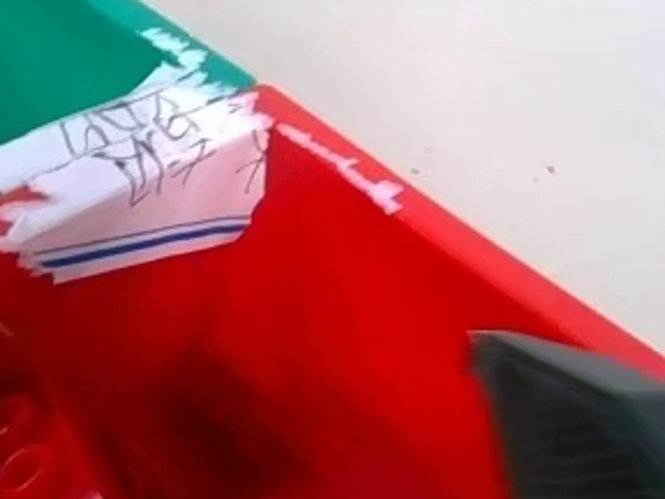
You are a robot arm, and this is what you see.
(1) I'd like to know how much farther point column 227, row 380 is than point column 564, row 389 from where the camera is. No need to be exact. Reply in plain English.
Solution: It's 115 mm deeper.
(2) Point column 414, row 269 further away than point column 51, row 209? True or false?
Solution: true
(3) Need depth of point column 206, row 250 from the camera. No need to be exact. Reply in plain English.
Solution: Depth: 181 mm.
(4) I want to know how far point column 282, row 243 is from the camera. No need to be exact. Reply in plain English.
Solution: Maybe 186 mm.
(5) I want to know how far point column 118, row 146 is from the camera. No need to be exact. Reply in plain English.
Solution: It's 160 mm away.
